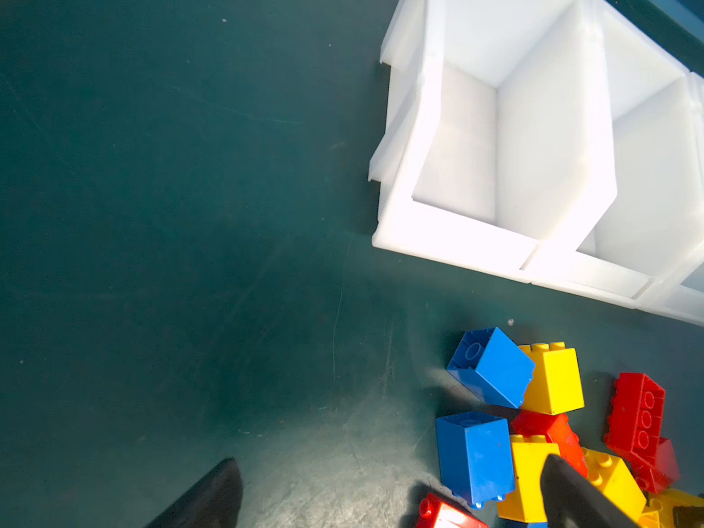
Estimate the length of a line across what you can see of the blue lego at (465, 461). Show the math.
Real size ≈ 4.3 cm
Opposite edges: (439, 464), (512, 456)
Size in the image = √((512 - 439)² + (464 - 456)²) = 73 px
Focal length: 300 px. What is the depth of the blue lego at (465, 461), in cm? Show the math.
Depth = focal length · real size / size in the image = 300 · 4.3 / 73 = 17.7 cm
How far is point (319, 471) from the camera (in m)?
0.164
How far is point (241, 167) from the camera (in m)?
0.173
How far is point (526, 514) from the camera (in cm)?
17.0
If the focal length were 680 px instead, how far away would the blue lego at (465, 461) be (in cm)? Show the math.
Depth = focal length · real size / size in the image = 680 · 4.3 / 73 = 40.1 cm
